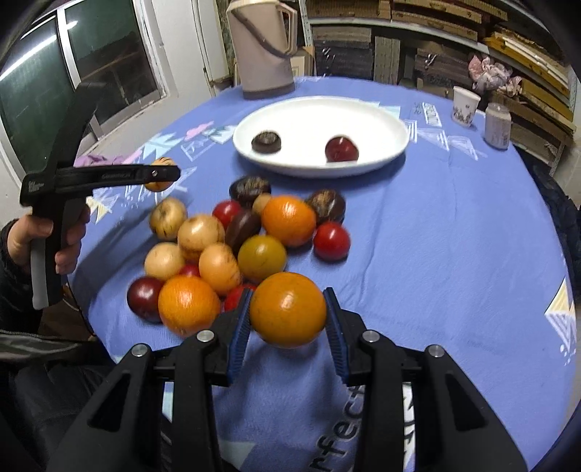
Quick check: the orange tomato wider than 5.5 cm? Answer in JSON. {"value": false}
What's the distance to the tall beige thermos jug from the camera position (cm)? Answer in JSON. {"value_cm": 39.8}
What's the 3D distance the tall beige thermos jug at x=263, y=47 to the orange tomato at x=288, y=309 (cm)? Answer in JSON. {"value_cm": 59.3}
